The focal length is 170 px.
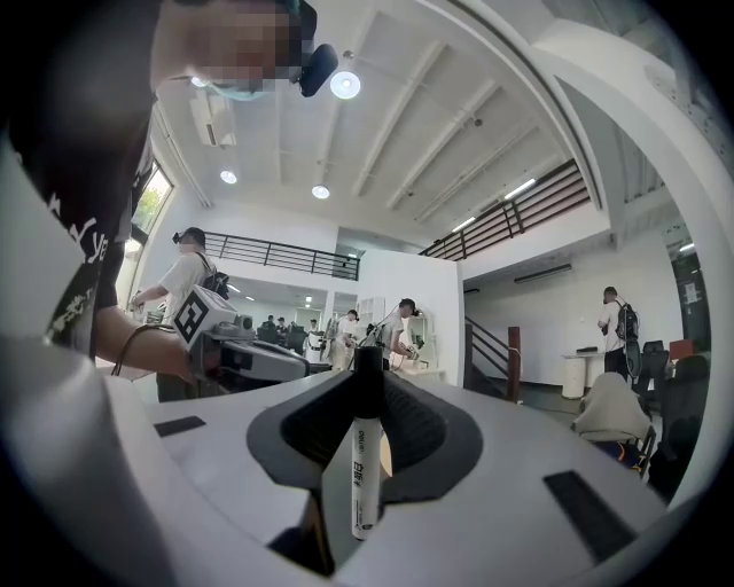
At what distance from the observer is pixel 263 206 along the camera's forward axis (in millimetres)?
5287

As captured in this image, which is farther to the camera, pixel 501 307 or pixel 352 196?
pixel 352 196

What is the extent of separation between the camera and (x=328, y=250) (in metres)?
5.866

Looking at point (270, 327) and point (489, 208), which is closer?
point (270, 327)

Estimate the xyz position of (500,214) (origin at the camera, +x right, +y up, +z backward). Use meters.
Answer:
(2.670, 1.535, -2.832)

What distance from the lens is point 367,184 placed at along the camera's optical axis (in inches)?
226.92

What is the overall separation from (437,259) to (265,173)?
6321mm

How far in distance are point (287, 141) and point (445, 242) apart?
5.460m

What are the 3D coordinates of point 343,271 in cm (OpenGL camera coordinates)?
(-86.6, 69.6, -601.0)

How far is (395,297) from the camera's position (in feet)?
10.625

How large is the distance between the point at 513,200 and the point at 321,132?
5.044 meters

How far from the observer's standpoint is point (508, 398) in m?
2.132

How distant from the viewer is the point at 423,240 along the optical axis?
722.3 centimetres

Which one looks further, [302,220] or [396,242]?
[396,242]

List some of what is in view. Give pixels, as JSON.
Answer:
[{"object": "white marker", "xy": [362, 463]}]

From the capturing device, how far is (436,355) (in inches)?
77.78

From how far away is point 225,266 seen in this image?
180.24 inches

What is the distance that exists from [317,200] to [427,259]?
5.309 m
